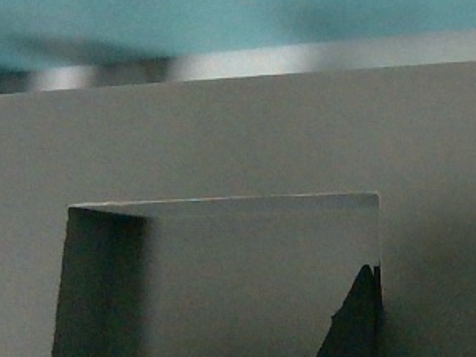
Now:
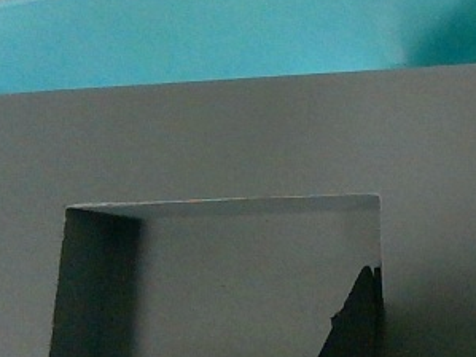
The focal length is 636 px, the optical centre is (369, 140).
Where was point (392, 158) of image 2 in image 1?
moved
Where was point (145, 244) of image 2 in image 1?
moved
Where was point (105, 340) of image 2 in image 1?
on the gripper
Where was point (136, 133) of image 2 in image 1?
moved
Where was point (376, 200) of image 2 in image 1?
moved
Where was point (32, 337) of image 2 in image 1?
moved
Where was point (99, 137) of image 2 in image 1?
moved
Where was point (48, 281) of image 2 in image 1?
moved
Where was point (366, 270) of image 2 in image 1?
on the gripper
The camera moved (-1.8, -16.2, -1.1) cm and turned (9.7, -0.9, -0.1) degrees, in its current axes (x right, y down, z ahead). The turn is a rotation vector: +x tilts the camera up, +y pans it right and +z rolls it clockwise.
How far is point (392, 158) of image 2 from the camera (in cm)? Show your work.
Match in image 1: it moved, so can't triangulate
Depth by eye ~ 9.3 cm
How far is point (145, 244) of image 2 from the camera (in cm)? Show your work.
Match in image 1: it moved, so can't triangulate
Depth by eye ~ 10.9 cm
